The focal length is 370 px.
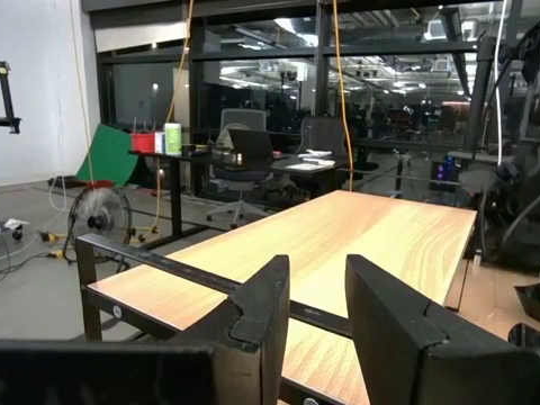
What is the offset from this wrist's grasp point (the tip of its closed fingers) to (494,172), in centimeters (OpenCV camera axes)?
(33.0, -6.6, 43.4)

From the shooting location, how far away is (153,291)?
418mm

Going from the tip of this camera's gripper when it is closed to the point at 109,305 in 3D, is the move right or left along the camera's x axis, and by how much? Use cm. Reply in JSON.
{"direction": "left", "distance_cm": 18.9}

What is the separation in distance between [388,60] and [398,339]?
4.018 meters

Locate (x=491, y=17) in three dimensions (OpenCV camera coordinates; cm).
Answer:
(199.3, -166.8, 318.3)

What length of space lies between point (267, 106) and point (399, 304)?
4109mm

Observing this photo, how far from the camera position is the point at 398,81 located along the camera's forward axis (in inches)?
142.45

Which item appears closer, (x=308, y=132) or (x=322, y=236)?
(x=322, y=236)

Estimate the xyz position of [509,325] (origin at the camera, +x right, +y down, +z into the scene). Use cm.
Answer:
(31.8, 16.4, 46.4)

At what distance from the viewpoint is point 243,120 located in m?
3.510

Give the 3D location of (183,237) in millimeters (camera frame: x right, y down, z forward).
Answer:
(-721, 299, 3099)

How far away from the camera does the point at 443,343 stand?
57mm

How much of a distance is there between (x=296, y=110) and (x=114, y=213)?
7.096 feet

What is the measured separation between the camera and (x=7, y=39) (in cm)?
375.9

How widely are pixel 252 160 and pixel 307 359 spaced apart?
7.226ft

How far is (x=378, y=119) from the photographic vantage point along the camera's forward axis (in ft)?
12.255

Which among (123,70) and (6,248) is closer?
(6,248)

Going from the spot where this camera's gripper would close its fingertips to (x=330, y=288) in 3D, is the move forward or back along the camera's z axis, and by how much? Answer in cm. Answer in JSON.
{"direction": "forward", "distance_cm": 31.8}

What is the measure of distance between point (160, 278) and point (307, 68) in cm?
372.5

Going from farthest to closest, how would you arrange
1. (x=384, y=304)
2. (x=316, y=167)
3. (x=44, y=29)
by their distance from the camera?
(x=44, y=29)
(x=316, y=167)
(x=384, y=304)

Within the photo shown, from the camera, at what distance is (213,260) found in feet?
1.602

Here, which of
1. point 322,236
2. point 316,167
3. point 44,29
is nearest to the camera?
point 322,236

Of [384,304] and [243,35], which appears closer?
[384,304]

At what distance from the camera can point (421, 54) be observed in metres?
3.494

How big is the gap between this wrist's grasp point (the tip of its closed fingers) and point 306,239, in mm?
467

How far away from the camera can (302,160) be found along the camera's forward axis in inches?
93.56

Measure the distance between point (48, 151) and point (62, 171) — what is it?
10.90 inches
